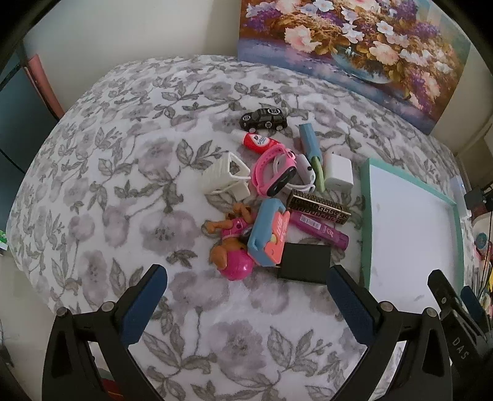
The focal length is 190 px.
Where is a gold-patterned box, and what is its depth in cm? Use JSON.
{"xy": [319, 207], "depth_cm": 20.7}
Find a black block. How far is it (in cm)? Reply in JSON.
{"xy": [304, 262], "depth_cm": 17.8}
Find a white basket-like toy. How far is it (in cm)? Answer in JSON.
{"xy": [226, 177], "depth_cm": 18.6}
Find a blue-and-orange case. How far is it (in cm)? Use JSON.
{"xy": [267, 236], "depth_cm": 16.8}
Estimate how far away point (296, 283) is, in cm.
19.5
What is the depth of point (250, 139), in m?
0.245
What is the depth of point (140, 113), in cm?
29.4
